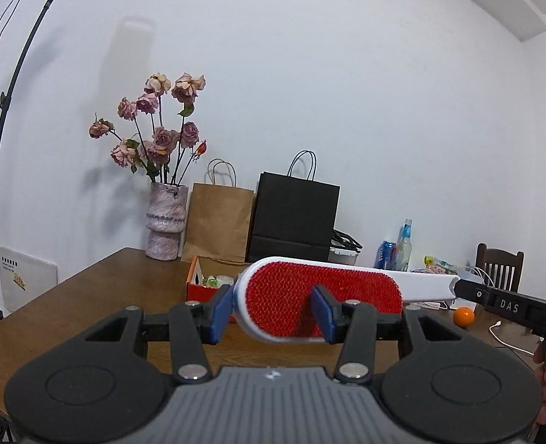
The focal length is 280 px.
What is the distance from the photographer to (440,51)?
38.71 inches

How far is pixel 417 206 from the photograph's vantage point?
40.31 inches

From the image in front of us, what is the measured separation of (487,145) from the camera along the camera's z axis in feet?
3.46

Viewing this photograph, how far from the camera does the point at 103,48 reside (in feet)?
2.64

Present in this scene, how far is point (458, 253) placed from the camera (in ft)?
3.54

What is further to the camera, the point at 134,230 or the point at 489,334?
the point at 134,230

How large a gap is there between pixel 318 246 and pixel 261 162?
34.5 centimetres

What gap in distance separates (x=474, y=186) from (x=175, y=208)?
50.95 inches

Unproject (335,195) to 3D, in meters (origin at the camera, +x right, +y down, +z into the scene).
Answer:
(0.201, -0.084, 0.864)

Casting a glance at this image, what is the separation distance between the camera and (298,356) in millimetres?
414

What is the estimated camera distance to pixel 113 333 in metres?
0.08

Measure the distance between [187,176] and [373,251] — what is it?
74.5 centimetres

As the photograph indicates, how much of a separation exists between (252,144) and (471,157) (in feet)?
3.37

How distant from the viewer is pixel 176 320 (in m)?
0.09

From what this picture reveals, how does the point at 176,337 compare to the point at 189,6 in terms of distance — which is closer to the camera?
the point at 176,337

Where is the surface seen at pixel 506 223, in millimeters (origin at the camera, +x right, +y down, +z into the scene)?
(1288, 8, 1113)

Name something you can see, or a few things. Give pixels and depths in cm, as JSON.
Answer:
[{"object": "black bag", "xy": [294, 217], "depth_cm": 85.7}, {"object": "brown paper bag", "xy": [216, 220], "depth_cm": 87.4}]

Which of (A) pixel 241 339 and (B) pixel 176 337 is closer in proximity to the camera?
(B) pixel 176 337
